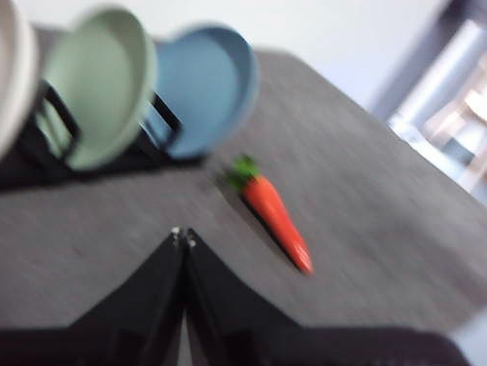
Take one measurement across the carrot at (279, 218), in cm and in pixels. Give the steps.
Physical size ≈ 16.2 cm
Opposite edges: (234, 162), (310, 256)
Apparent size = √((310 − 234)² + (256 − 162)²) = 121 px
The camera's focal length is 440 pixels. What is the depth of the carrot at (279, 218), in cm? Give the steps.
Distance from the camera = focal length × physical size / apparent size = 440 × 16.2 / 121 = 58.9 cm
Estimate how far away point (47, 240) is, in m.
0.451
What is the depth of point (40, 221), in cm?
46.7
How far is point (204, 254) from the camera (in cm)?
11.1
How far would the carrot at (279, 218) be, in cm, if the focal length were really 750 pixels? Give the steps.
Distance from the camera = focal length × physical size / apparent size = 750 × 16.2 / 121 = 100.4 cm
